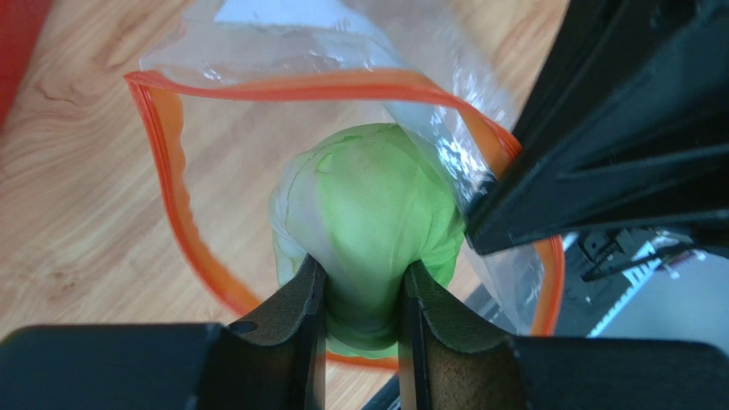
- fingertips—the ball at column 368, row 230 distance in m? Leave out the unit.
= 0.037
